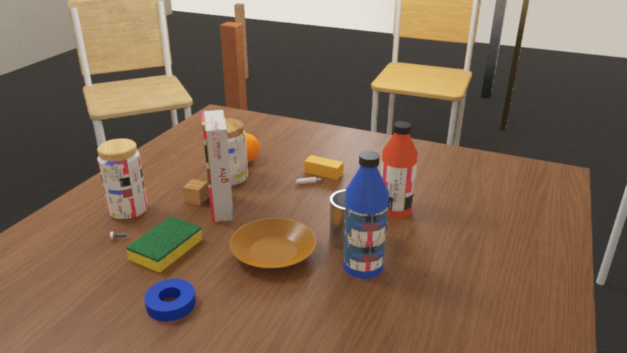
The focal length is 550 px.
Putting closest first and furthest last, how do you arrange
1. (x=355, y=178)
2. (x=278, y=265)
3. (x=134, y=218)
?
(x=355, y=178) → (x=278, y=265) → (x=134, y=218)

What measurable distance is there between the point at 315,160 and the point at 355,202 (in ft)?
1.22

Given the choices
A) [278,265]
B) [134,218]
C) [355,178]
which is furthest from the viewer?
[134,218]

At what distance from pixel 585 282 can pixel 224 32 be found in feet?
5.76

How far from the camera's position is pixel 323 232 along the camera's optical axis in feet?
3.23

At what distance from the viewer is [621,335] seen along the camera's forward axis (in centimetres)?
184.6

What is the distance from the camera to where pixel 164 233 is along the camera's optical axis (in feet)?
3.05

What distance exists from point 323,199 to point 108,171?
15.74 inches

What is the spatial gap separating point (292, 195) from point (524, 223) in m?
0.44

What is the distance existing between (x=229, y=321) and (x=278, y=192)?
368mm

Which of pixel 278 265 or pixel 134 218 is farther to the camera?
pixel 134 218

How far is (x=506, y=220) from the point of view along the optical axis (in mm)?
1018

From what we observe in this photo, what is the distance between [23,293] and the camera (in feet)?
2.74

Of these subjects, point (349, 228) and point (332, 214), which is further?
point (332, 214)

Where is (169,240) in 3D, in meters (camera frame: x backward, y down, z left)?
(-0.912, 0.106, 0.237)

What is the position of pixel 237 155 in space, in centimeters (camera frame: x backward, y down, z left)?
(-109.7, -4.1, 15.1)

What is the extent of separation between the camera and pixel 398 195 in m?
1.00

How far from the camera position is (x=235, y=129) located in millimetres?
1076

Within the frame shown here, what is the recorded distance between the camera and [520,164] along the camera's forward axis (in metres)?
1.22

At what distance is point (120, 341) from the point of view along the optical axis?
2.464 feet

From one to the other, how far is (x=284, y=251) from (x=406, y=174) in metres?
0.26

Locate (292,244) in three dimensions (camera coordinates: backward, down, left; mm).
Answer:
(-944, 115, 36)
